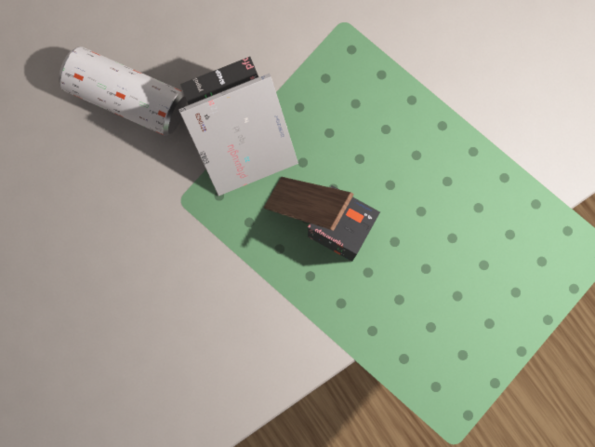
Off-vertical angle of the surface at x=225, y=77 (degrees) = 90
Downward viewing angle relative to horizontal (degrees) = 82
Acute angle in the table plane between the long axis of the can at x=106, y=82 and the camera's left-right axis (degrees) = 24
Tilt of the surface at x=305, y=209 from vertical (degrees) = 33
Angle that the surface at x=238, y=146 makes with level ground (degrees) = 60
